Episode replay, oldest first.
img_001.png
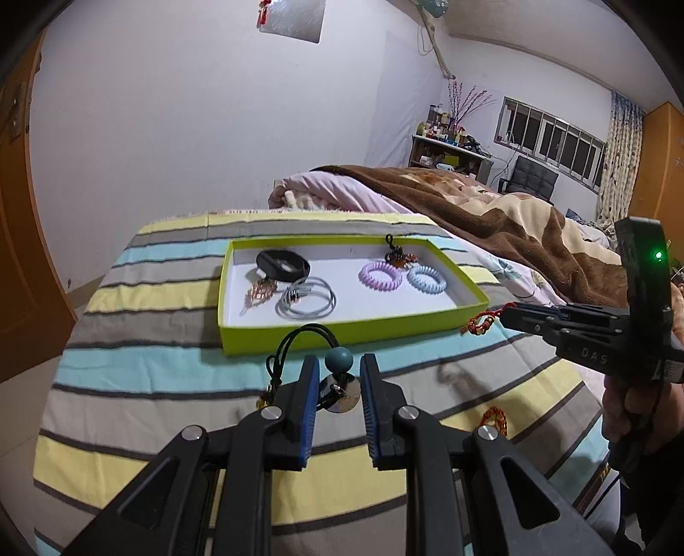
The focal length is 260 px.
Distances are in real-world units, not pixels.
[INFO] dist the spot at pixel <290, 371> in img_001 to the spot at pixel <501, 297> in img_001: 12.2 inches
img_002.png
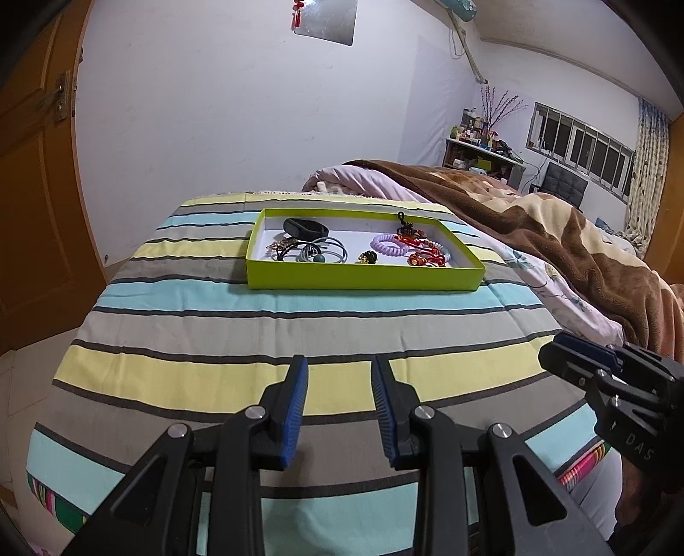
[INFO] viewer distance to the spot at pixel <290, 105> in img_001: 45.2 inches
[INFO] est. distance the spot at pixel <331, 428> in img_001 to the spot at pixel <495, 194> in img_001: 64.0 inches
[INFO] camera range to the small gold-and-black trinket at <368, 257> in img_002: 12.2 inches
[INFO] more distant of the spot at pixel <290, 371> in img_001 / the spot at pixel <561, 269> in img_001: the spot at pixel <561, 269> in img_001
